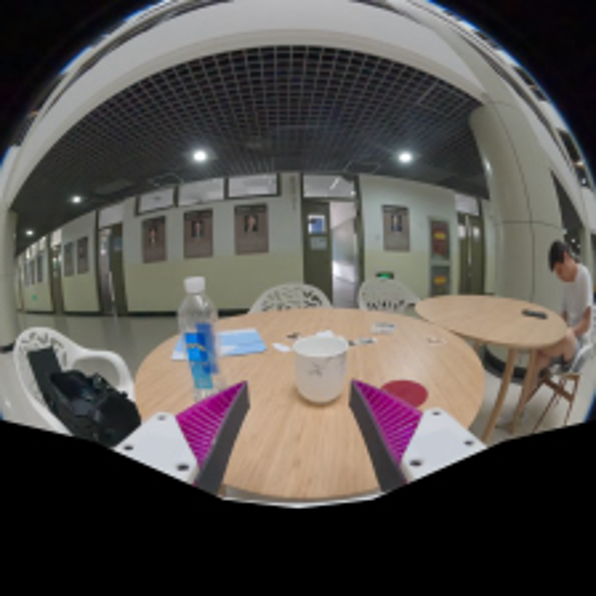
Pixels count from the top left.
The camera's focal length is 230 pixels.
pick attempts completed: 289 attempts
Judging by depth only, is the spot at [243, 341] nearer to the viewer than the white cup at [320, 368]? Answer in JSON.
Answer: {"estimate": false}
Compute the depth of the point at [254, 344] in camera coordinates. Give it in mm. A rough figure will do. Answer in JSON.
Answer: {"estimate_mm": 671}
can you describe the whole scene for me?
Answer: a gripper with magenta-lined fingers is held over a round wooden table with a cup, a plastic bottle and some small items on it. white chairs stand around it, one with a black bag on it, and someone is sitting at another table on the right. behind them is a hallway with doors, framed pictures on the walls and a dark grid ceiling.
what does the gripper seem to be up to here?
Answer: it's open and facing the white cup, so it may be about to pick it up, though that isn't certain.
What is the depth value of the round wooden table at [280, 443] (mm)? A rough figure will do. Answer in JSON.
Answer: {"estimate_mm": 280}
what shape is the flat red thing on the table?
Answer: round, like a disc
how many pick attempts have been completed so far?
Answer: 289 pick attempts have been completed.
